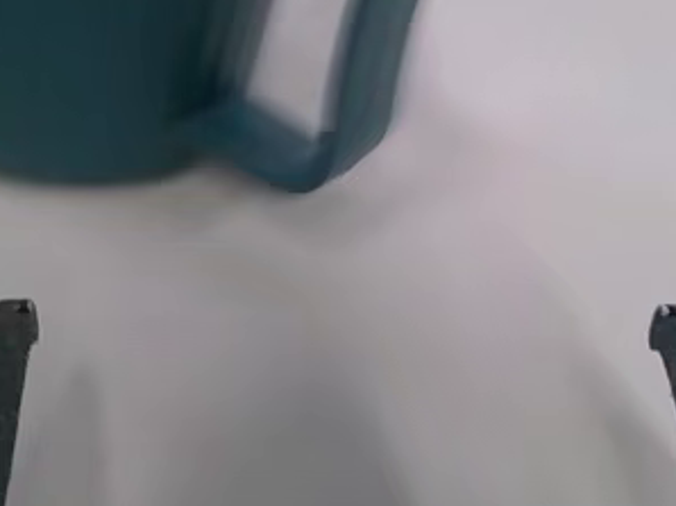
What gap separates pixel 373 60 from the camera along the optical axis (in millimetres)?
125

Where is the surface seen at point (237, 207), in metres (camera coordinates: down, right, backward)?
(-0.008, -0.018, -0.156)

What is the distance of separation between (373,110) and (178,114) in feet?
0.105

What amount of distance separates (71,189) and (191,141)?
2.2 centimetres

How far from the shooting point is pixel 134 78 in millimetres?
134

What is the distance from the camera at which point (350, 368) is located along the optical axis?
133 millimetres

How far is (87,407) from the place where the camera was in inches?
4.65

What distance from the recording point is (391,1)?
0.396 feet

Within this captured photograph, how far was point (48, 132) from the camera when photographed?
0.455ft

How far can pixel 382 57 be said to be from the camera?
126 millimetres

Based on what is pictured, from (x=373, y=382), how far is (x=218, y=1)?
0.198ft

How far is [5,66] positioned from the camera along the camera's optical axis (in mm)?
131

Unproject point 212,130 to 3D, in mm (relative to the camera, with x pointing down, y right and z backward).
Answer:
(-20, -21, -145)

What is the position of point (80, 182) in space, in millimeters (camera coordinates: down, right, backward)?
(-12, -43, -145)

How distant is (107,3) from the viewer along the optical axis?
0.124 m
